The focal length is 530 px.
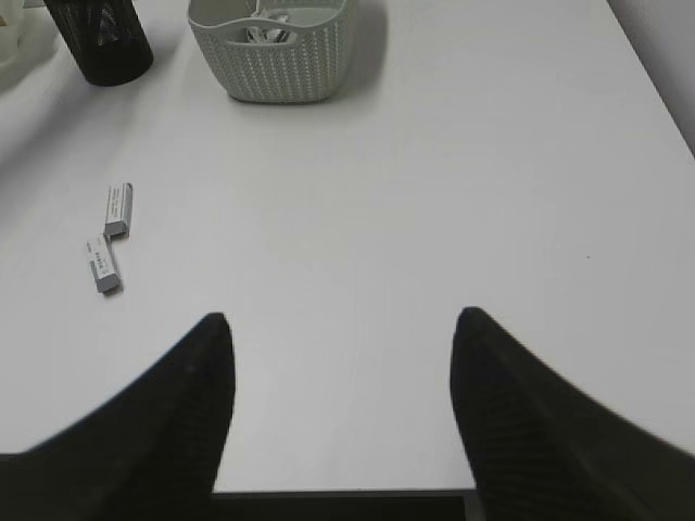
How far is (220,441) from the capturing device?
0.11 metres

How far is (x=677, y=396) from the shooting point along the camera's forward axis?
32.7cm

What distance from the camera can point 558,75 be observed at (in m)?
0.52

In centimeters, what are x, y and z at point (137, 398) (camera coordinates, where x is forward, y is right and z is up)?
(8.3, -3.3, -2.4)

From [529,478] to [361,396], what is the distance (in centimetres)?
27.2

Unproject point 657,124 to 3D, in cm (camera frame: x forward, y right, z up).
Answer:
(47.1, 27.0, 10.2)

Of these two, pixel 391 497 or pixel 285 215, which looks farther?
pixel 285 215

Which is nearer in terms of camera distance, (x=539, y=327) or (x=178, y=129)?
(x=539, y=327)

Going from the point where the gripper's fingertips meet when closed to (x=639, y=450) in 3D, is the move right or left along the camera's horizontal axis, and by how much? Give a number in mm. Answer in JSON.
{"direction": "right", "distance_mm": 38}

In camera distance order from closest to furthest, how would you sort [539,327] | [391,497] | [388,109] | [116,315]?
1. [391,497]
2. [539,327]
3. [116,315]
4. [388,109]

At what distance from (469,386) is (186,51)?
592 mm

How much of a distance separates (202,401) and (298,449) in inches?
9.78

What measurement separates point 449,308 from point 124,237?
26.8 cm

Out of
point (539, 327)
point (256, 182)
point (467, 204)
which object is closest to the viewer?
point (539, 327)

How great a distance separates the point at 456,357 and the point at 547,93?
456 millimetres

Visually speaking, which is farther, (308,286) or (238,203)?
(238,203)

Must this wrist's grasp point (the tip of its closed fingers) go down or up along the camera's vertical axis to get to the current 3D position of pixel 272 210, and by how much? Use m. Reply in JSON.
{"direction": "up", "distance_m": 0.051}

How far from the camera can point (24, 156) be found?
20.24 inches

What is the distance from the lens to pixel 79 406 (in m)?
0.35

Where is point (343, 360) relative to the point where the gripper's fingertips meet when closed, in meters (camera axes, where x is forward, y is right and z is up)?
(0.236, -0.003, -0.055)

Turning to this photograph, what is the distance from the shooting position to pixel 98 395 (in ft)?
1.17

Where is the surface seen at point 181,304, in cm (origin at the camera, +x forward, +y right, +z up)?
(39.5, -12.4, -4.7)

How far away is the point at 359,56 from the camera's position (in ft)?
1.87

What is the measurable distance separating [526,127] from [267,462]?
13.89 inches

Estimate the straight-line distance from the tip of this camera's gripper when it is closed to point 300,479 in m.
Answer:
0.23

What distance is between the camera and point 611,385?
334mm

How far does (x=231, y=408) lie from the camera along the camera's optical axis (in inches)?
4.71
